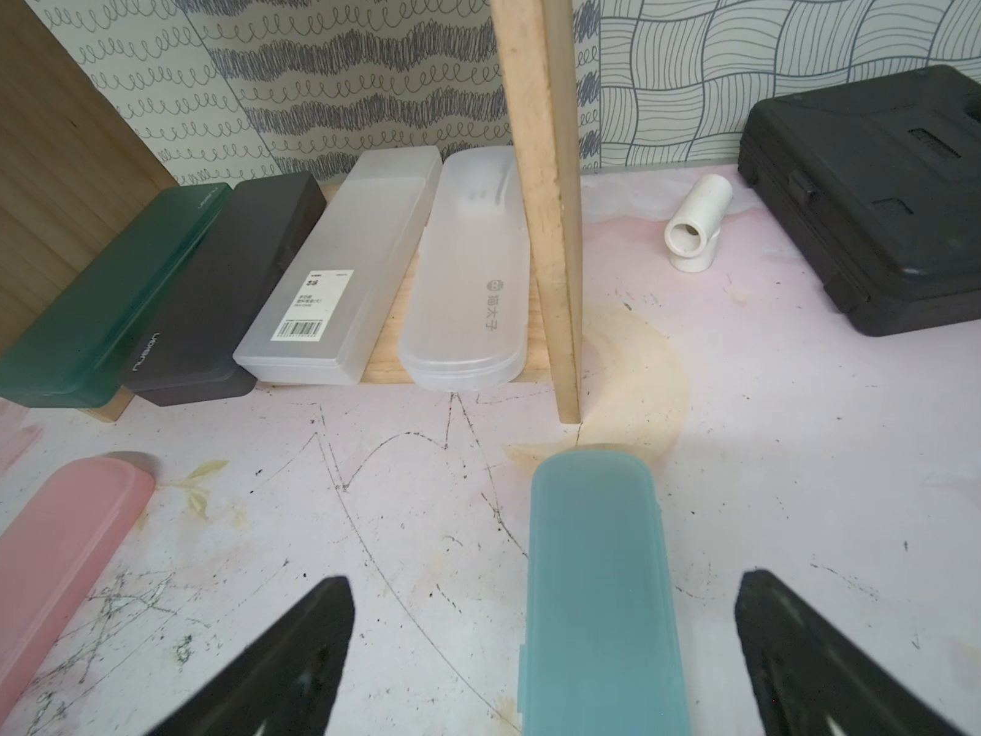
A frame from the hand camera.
The gap from the gripper tips to the dark green case near x=62, y=364 is around 34.2 centimeters.
Aligning the TCP with the black case near x=940, y=226 requires a shift to the right.
Projected onto the approach axis, the distance from the fingertips to the black case near x=940, y=226 comes to 21.5 centimeters.
